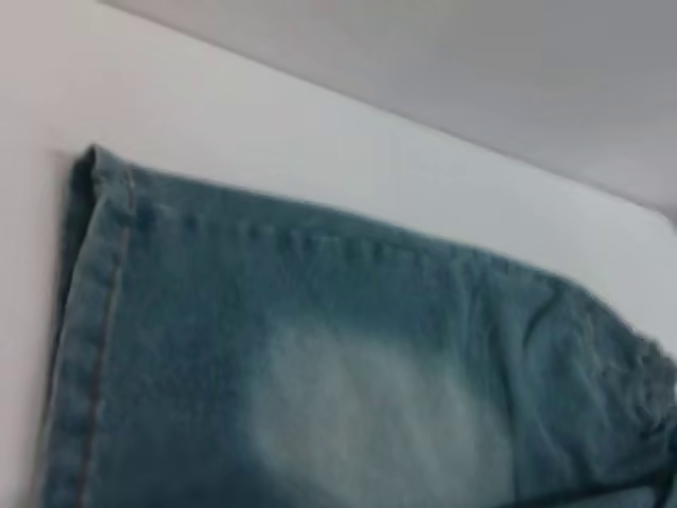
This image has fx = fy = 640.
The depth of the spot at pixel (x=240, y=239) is 12.0 inches.
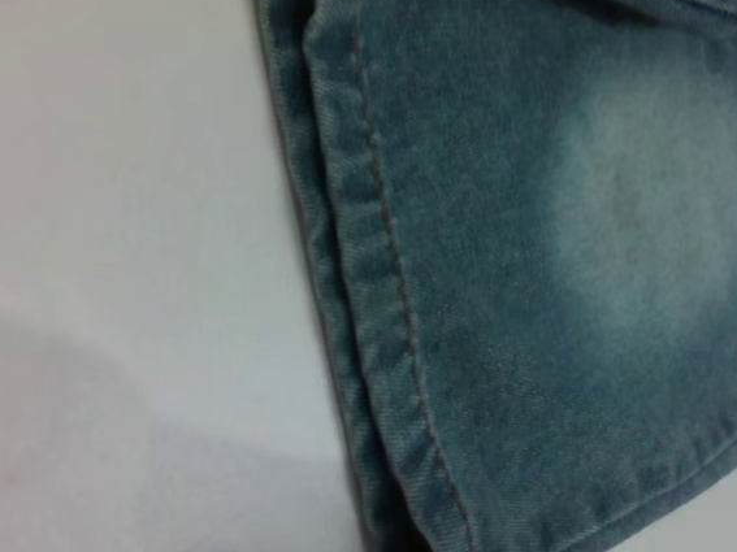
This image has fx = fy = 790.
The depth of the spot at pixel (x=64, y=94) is 5.4 inches.
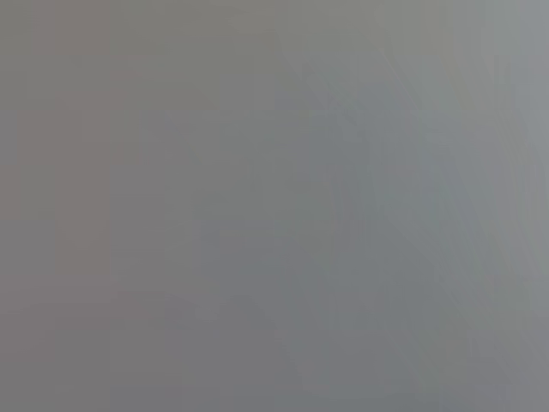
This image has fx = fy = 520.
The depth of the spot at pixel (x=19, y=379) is 2.1 inches.
